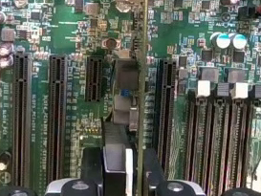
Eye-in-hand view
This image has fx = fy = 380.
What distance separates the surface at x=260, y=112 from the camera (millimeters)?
232 millimeters
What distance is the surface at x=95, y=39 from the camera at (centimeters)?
21.3 centimeters
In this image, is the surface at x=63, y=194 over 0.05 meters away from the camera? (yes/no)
Yes
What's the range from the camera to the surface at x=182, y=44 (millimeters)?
219 millimeters
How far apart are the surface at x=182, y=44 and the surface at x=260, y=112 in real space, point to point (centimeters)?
6.2 centimeters
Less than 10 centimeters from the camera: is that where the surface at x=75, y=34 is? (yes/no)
No
